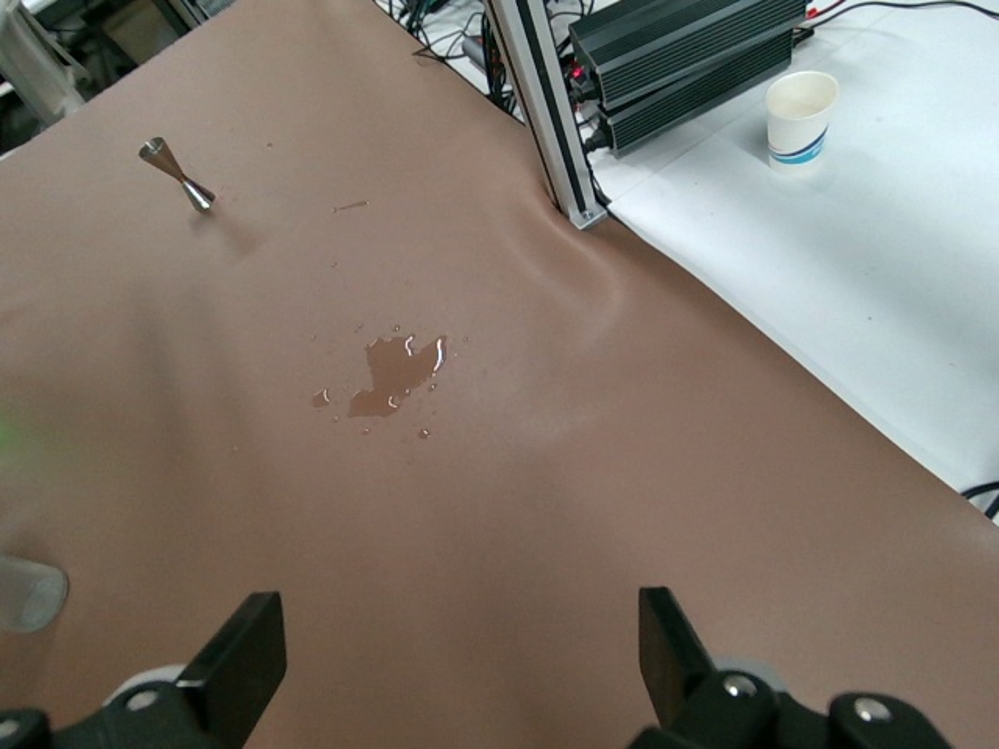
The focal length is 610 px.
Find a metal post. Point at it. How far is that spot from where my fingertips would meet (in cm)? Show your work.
Where the fingertips would meet: pixel (463, 596), depth ≈ 16.4 cm
Metal post: pixel (547, 125), depth ≈ 60.3 cm
Ahead = object depth − fingertip depth = 60.3 − 16.4 = 43.9 cm
Right of the fingertips ≈ 5.5 cm
Down from the fingertips ≈ -31.2 cm
Straight-line distance = √(ahead² + right² + down²) = √(43.9² + 5.5² + (-31.2)²) = 54.1 cm
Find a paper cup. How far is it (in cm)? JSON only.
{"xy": [803, 116], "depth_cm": 59.7}
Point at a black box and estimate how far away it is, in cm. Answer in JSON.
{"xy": [687, 61], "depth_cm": 68.6}
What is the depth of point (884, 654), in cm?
42.2
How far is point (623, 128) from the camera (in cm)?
73.2
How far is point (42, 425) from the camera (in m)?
0.853
